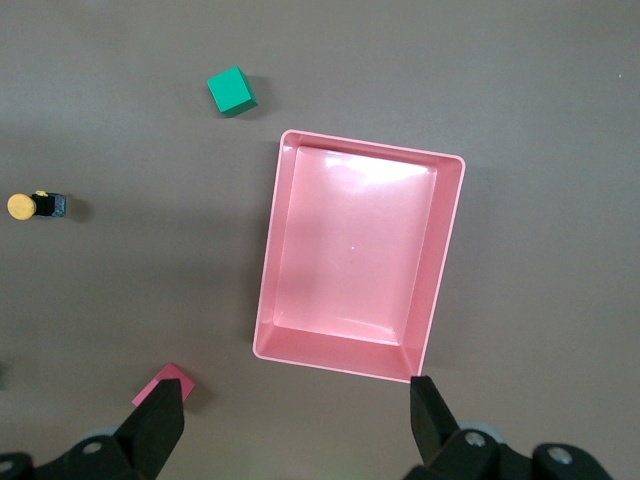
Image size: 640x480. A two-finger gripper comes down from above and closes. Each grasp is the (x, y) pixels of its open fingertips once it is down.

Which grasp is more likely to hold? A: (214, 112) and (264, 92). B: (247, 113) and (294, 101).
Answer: A

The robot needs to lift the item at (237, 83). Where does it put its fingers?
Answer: [[213, 103], [257, 84]]

